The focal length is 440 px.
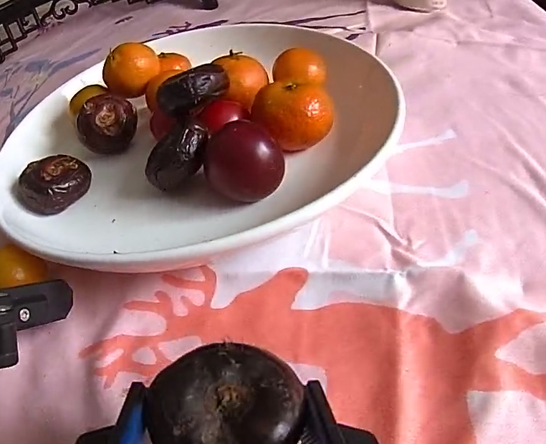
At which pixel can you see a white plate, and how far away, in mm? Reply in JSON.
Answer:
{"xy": [350, 80], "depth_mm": 278}

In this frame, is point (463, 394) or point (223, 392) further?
point (463, 394)

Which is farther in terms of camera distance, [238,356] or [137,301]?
[137,301]

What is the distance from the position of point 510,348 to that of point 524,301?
2.9 cm

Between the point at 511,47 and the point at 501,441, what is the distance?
34.0 centimetres

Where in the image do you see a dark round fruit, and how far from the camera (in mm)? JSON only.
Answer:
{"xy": [226, 428], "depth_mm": 96}

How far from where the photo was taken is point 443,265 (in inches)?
7.34

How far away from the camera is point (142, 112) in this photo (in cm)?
30.8

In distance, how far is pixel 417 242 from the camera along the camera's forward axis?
19.9 centimetres

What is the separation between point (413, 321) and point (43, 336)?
6.69 inches

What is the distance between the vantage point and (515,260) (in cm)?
18.3

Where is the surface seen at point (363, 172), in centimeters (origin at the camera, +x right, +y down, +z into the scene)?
(3.9, -2.2, 18.7)

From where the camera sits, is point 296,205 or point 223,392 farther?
point 296,205

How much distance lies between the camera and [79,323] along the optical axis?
0.191 meters

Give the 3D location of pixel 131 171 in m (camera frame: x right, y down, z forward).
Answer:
(-0.086, -0.032, 0.260)

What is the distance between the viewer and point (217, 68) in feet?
0.759

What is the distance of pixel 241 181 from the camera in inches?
8.20

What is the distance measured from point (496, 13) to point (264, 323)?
439 millimetres

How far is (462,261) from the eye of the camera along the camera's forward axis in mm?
187
